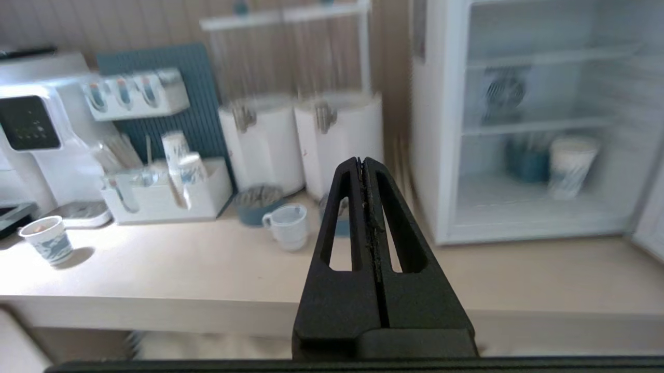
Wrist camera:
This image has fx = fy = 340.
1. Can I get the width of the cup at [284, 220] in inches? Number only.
3.0
